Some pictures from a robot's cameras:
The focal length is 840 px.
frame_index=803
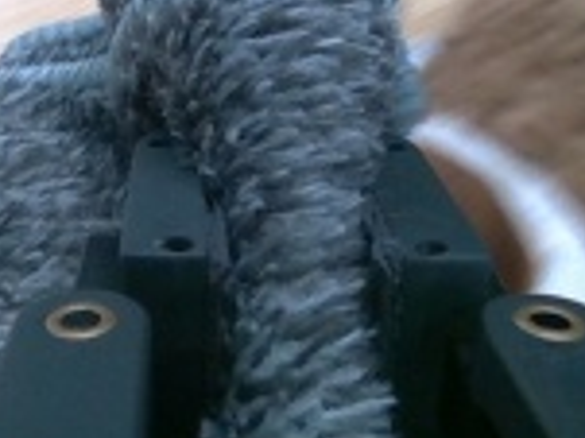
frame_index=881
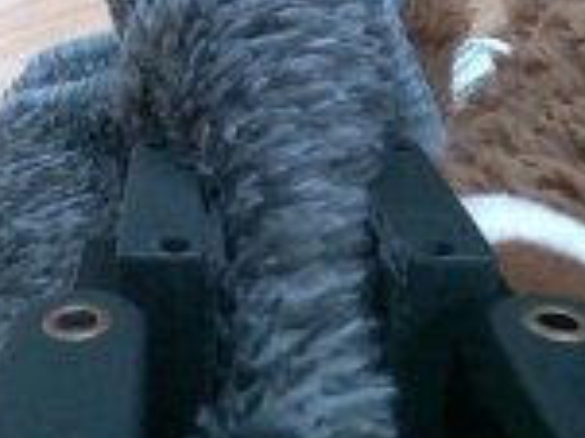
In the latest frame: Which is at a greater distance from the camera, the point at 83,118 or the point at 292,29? The point at 83,118 is farther.
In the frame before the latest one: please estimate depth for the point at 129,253 3.3in, roughly.
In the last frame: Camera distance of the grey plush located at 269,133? It's 3.8in away.
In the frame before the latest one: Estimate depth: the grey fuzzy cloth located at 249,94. 3.9in from the camera.
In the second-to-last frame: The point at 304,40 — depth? Around 4.0in.
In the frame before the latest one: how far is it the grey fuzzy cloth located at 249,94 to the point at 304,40 Looks like 0.4in.
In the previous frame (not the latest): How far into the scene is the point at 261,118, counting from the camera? The point at 261,118 sits about 3.9in away.
